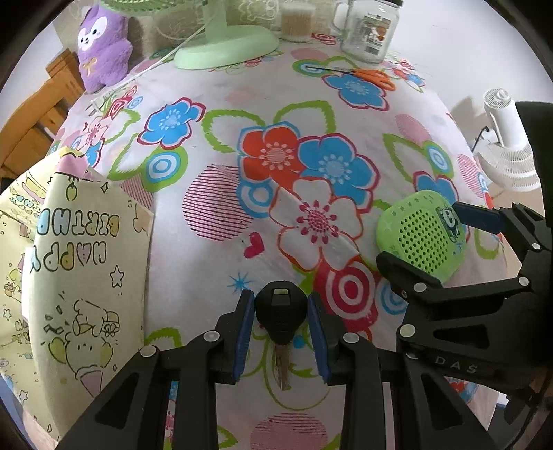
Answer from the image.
Query: What's the camera's distance to point column 158, row 108?
Result: Approx. 186 millimetres.
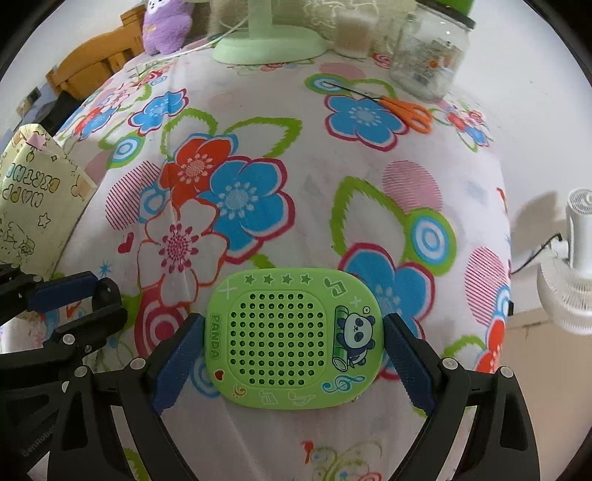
Query: What's the camera's distance to point column 329, row 120?
Result: Approx. 175 millimetres.
